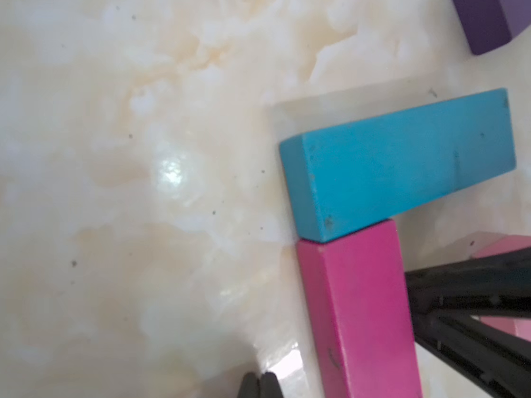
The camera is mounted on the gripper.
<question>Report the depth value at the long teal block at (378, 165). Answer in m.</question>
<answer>0.096 m</answer>
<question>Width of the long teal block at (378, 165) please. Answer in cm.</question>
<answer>2.8 cm</answer>
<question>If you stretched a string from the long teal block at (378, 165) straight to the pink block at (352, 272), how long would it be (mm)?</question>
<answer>31 mm</answer>
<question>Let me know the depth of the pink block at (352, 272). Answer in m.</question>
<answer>0.093 m</answer>
